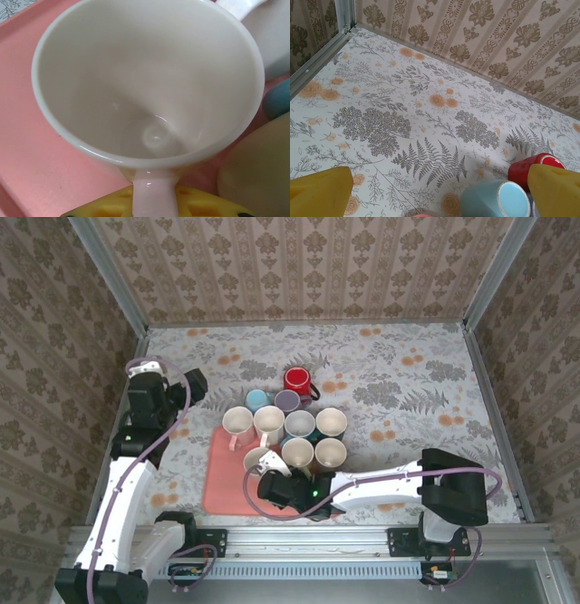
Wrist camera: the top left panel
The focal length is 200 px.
Question: sideways + vertical offset from gripper axis to the cream mug seen at 146,83
Answer: Slide 0.2 in left and 1.5 in up.

Question: How far apart are the jaw tips and the pink tray seen at 31,158?
Answer: approx 4.5 in

